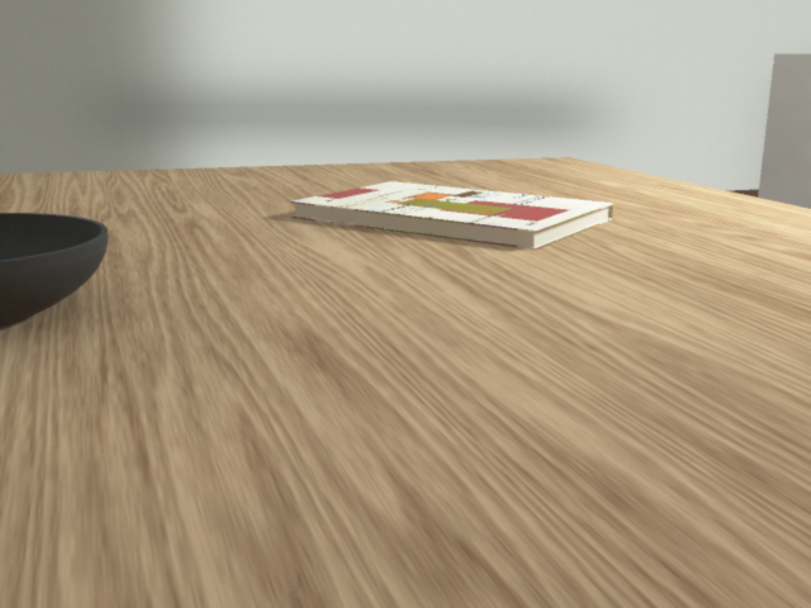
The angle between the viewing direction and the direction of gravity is 75°.
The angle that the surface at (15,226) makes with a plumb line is 12°.
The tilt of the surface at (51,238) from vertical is 25°.
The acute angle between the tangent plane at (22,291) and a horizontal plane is 57°.
